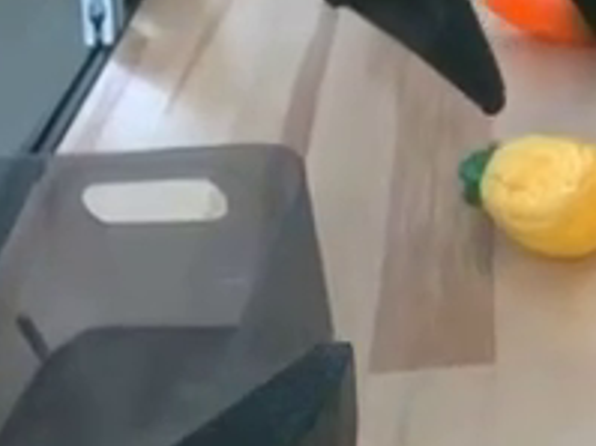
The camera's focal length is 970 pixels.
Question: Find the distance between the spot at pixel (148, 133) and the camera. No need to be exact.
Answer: 531 millimetres

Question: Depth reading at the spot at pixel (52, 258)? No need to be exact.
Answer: 389 millimetres

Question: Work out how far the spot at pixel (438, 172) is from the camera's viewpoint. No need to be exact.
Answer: 439 millimetres

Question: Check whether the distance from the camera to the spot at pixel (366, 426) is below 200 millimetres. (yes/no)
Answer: no

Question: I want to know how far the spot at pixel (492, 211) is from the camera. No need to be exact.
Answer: 364 millimetres

